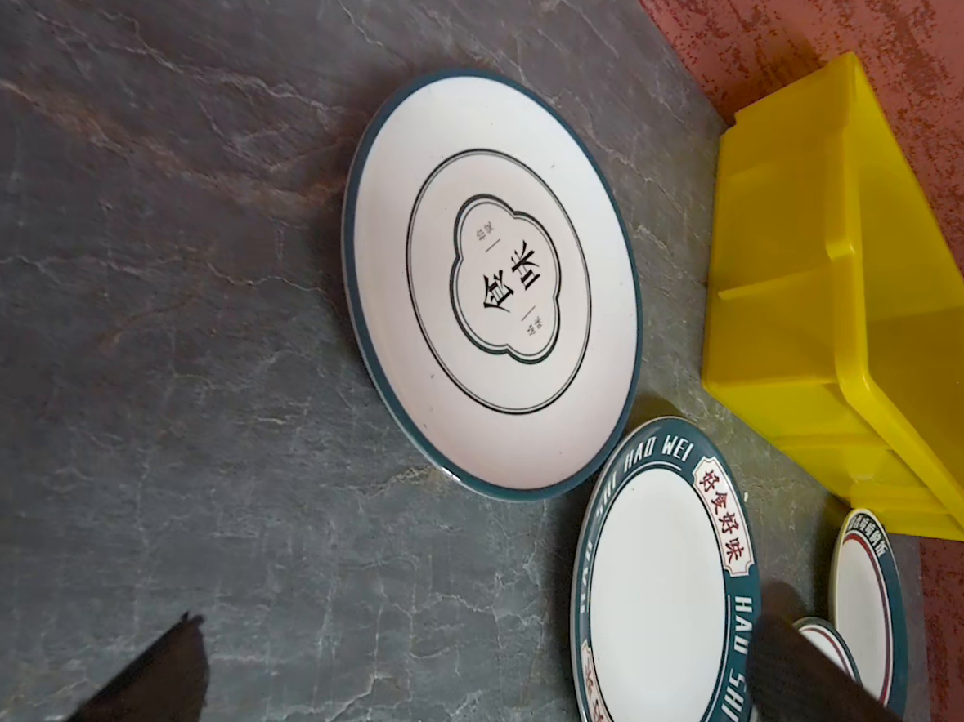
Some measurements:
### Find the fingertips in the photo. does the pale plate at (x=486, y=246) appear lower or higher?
In the photo, the pale plate at (x=486, y=246) appears higher than the fingertips.

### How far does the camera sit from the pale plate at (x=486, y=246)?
0.257 metres.

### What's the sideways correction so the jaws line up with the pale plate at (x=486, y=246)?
Around 0.004 metres right.

